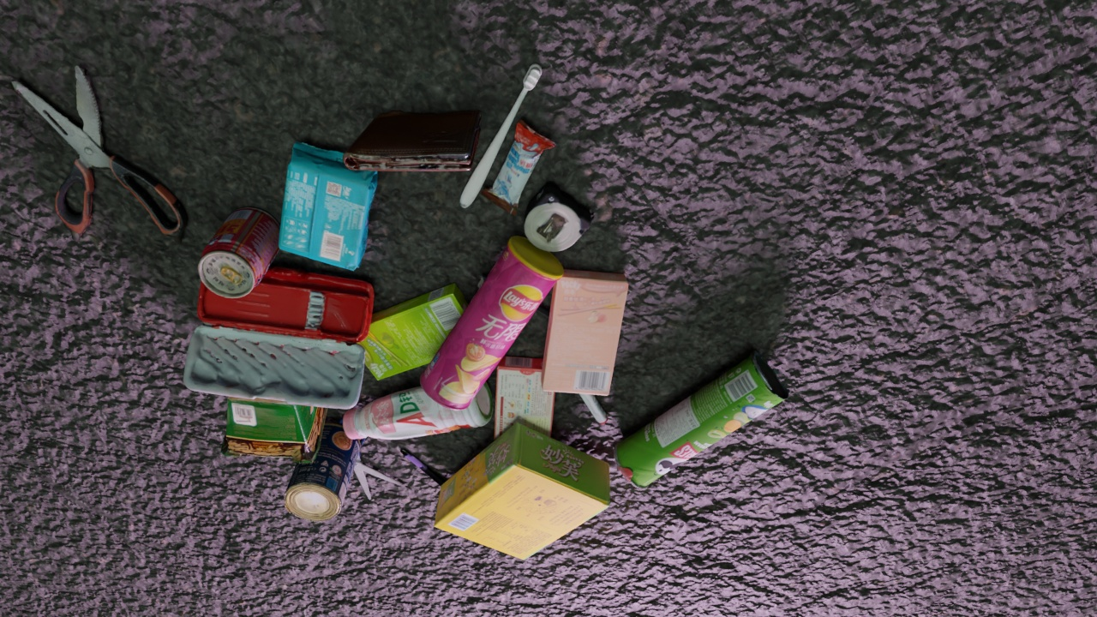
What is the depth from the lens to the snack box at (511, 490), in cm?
108.4
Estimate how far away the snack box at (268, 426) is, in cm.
97.2
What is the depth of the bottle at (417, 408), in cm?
102.8
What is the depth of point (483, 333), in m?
0.872
